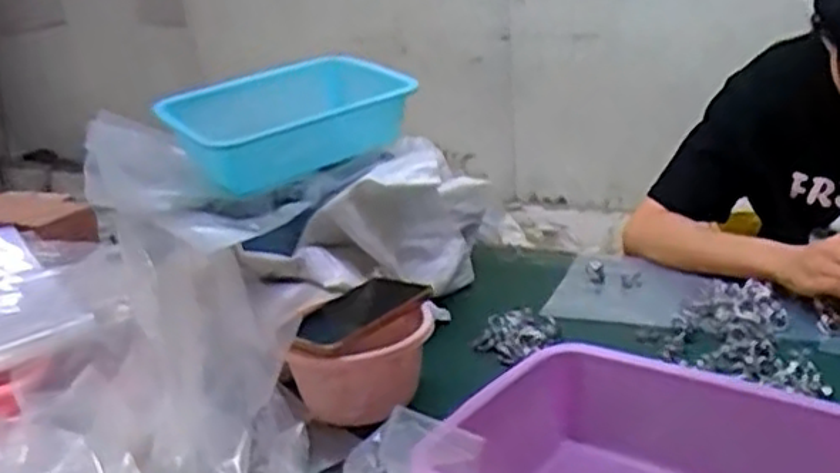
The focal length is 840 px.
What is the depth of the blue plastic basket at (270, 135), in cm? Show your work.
Edges: (181, 147), (418, 82)
Real size ≈ 27.0 cm
Size in pixels = √((418 − 181)² + (147 − 82)²) = 246 px
Distance = focal length × real size / size in pixels = 840 × 27.0 / 246 = 92.2 cm
